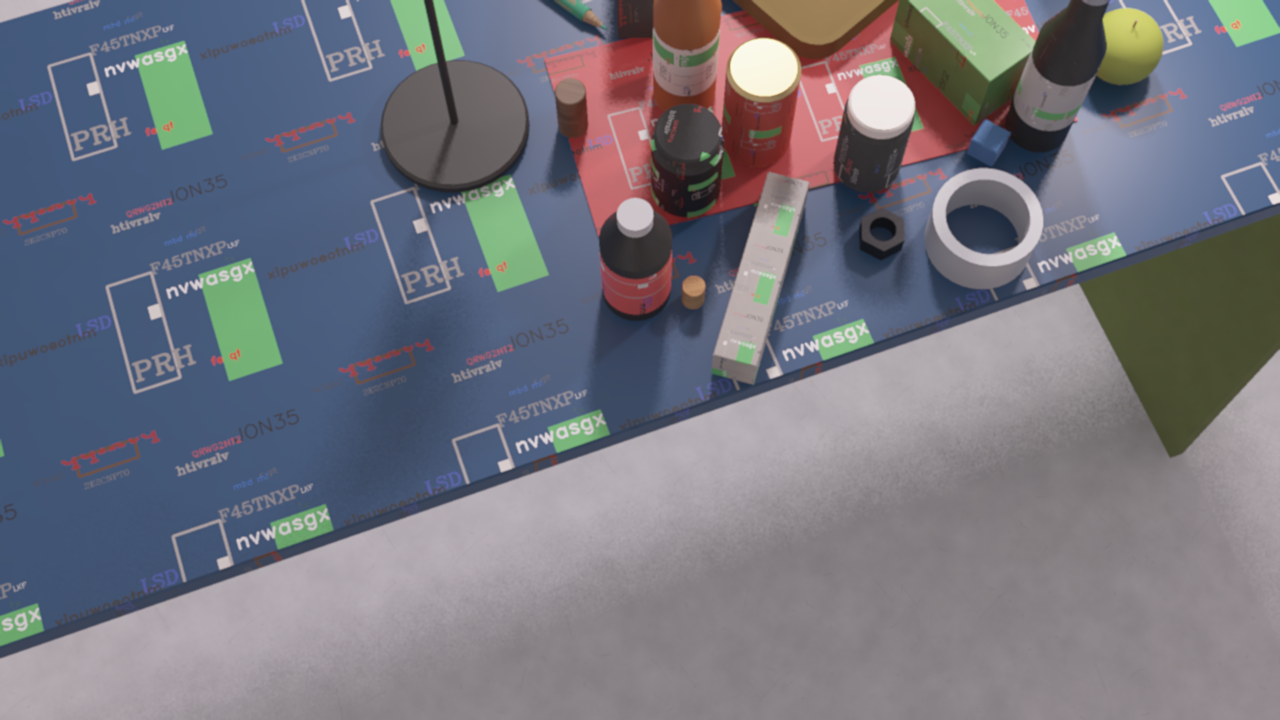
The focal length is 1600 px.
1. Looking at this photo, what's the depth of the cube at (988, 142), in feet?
4.9 feet
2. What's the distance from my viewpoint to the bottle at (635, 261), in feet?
4.4 feet
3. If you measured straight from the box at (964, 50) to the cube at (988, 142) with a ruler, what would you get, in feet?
0.3 feet
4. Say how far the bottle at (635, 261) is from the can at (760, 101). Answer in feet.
0.6 feet
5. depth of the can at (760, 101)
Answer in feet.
4.6 feet
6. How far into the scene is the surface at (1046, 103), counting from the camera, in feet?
4.7 feet
